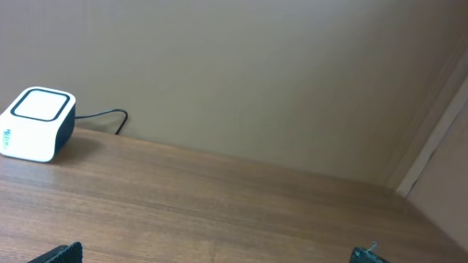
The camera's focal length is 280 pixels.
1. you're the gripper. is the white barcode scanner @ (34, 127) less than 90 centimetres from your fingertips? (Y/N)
Y
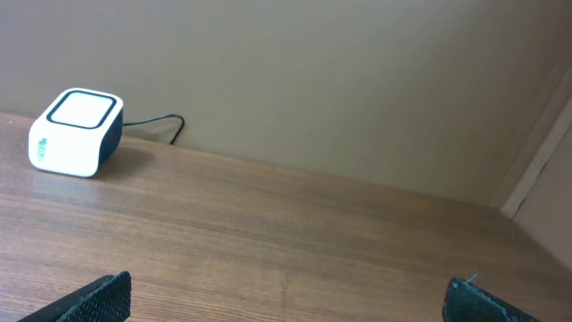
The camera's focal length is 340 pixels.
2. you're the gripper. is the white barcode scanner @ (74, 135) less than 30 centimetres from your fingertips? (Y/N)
N
